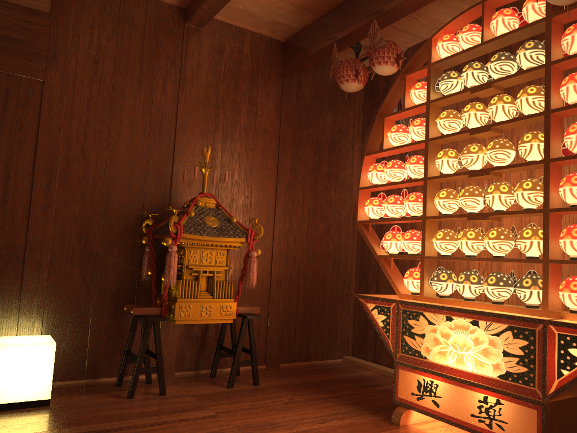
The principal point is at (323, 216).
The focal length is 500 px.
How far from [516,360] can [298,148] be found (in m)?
2.43

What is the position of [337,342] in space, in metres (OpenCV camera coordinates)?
(0.12, 1.04, 4.10)

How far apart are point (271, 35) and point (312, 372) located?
2.57 metres

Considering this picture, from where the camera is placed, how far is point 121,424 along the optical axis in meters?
2.33

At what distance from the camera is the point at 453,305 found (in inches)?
100

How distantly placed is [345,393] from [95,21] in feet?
9.25

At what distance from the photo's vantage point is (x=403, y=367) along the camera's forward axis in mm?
2623

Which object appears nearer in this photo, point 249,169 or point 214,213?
point 214,213

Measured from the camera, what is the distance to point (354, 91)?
124 inches

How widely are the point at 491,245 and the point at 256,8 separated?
230 centimetres

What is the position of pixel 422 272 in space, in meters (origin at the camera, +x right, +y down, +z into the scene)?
(0.55, 0.31, 2.74)

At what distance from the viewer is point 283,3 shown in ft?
11.1

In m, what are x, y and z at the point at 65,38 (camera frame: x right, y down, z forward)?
(-1.58, -1.09, 3.05)

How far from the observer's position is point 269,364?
372cm

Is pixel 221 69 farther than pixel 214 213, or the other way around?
pixel 221 69

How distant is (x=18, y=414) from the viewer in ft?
7.84

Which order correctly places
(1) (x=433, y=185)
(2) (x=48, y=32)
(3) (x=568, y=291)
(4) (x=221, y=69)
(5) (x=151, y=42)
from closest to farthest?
(3) (x=568, y=291)
(1) (x=433, y=185)
(2) (x=48, y=32)
(5) (x=151, y=42)
(4) (x=221, y=69)

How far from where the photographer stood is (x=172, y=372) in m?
3.32

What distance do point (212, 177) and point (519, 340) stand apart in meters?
2.32

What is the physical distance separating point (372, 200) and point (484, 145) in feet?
2.73

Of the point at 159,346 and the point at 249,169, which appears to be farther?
the point at 249,169

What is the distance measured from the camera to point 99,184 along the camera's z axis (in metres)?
3.13

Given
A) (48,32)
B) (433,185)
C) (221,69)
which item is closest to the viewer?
(433,185)
